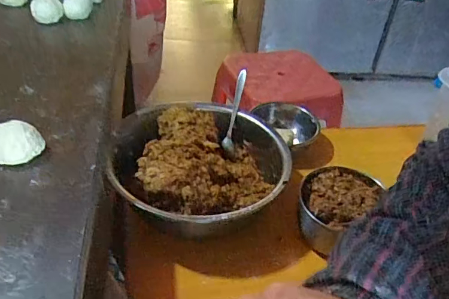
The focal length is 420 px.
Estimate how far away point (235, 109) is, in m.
0.73
